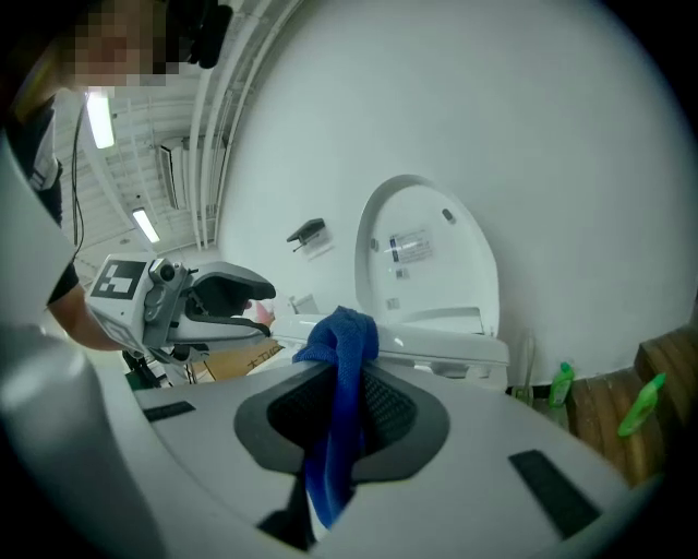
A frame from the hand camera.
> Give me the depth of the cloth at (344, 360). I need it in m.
0.091
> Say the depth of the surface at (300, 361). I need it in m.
0.096
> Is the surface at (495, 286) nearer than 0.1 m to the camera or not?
Nope.
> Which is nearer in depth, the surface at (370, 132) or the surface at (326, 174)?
surface at (370, 132)
